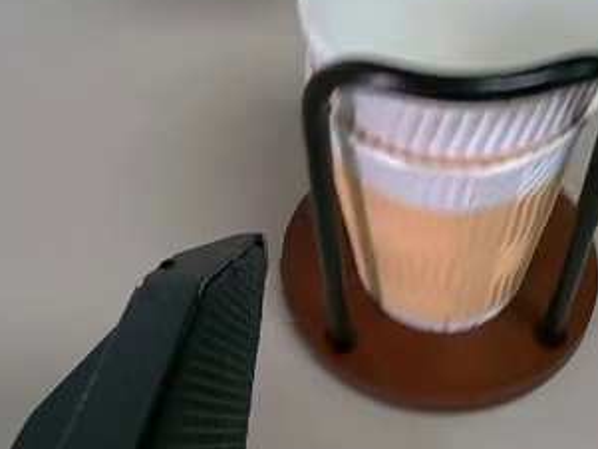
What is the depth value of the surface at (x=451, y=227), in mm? 181mm or so.
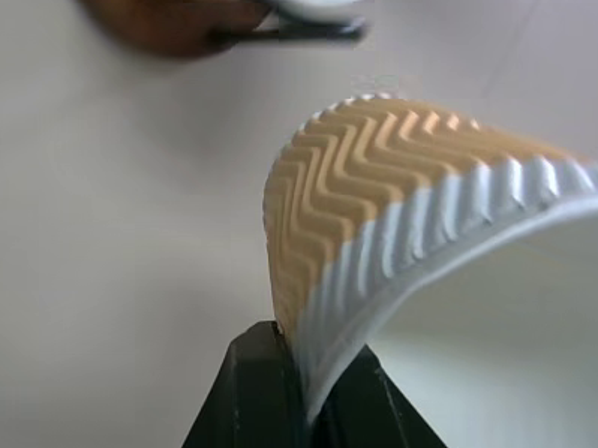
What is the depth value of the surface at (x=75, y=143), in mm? 259mm or so.
